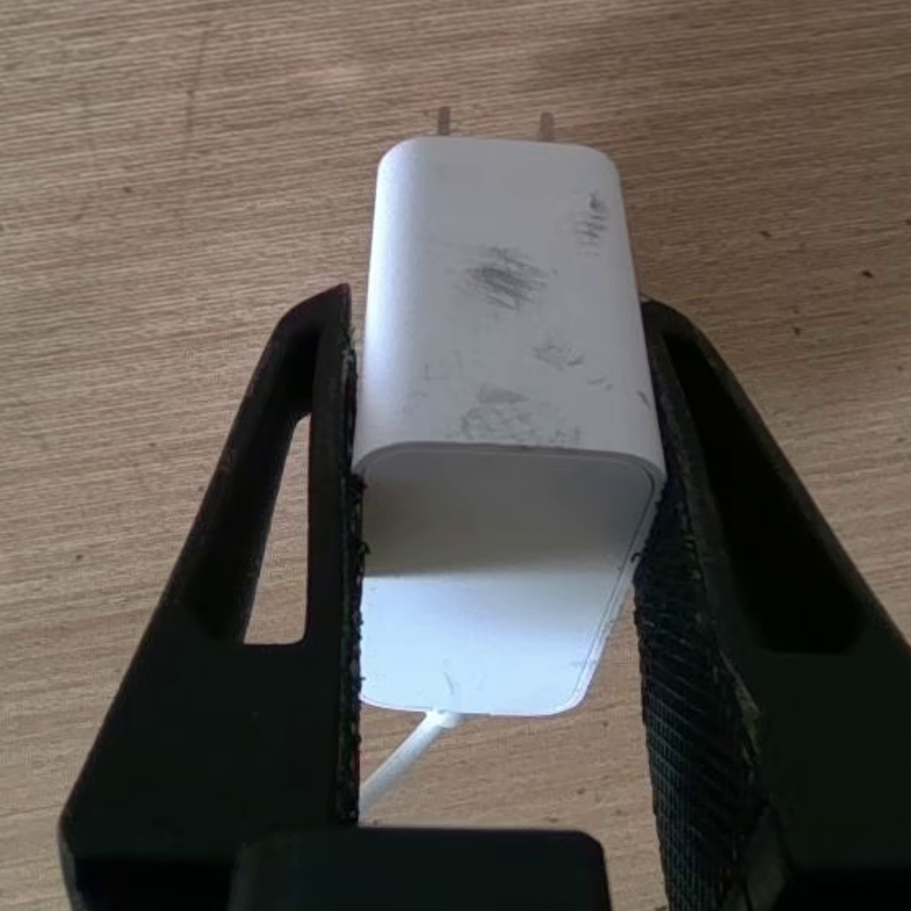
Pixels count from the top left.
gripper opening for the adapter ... 3.0 cm.
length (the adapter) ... 7.2 cm.
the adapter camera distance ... 11.3 cm.
